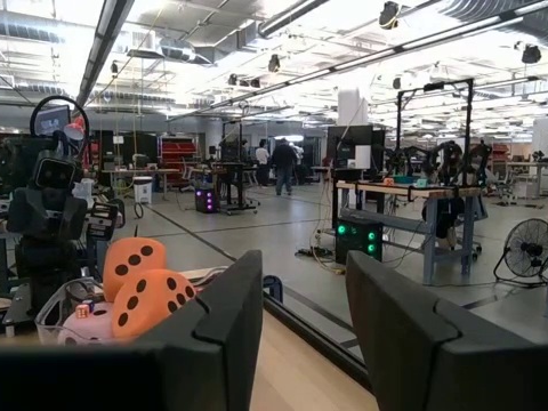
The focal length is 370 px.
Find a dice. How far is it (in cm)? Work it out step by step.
Pixel: (135, 255)
Endpoints: (104, 278), (158, 242)
Span in pixels = √((158 - 104)² + (278 - 242)²) = 65 px
Real span ≈ 8.2 cm
Distance from the camera = focal length × real span / span in pixels = 370 × 8.2 / 65 = 46.7 cm
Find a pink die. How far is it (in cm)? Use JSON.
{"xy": [87, 330], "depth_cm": 44.8}
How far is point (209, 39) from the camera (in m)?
5.222
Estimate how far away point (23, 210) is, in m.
0.482
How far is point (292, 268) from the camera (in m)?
3.592
